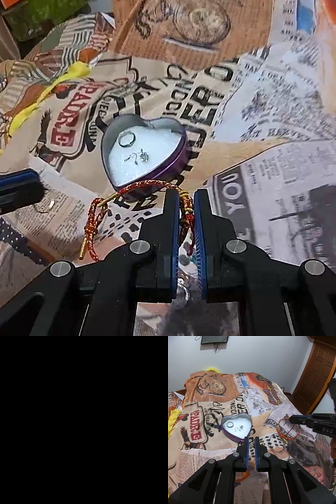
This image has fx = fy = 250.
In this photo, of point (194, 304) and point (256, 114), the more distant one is point (256, 114).
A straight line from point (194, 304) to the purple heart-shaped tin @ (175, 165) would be six inches long.
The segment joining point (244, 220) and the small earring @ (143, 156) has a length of five inches.
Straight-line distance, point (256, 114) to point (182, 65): ten inches.
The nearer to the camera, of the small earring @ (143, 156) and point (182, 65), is the small earring @ (143, 156).
